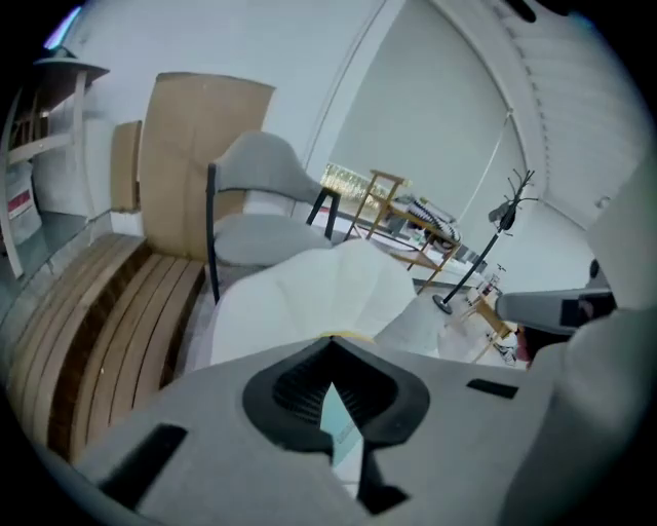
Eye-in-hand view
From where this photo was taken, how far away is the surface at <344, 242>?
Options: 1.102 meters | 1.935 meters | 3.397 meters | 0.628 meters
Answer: 0.628 meters
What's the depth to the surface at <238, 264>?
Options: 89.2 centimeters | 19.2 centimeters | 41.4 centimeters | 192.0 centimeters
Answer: 41.4 centimeters
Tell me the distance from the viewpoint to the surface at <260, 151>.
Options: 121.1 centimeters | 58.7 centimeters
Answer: 58.7 centimeters
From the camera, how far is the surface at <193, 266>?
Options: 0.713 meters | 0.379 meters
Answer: 0.713 meters
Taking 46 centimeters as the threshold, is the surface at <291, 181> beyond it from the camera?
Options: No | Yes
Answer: Yes
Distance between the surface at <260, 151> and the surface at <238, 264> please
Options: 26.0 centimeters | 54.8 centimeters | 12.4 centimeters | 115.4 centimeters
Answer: 54.8 centimeters
